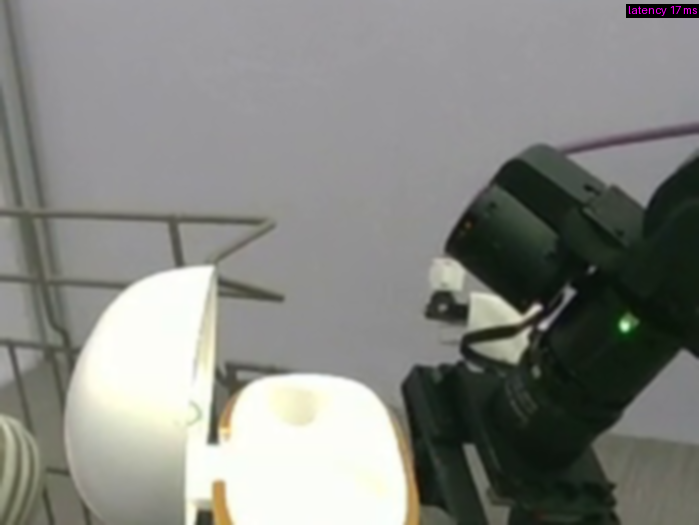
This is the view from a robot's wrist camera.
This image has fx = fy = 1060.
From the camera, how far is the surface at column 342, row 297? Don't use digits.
nine hundred six millimetres
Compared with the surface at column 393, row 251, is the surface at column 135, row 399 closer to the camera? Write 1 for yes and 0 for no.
1
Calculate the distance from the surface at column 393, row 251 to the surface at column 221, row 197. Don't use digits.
one hundred sixty-two millimetres
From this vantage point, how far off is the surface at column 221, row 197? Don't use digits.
nine hundred twenty-eight millimetres
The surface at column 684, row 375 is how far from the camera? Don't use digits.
eight hundred twenty-three millimetres
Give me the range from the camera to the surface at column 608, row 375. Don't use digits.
four hundred ninety-eight millimetres
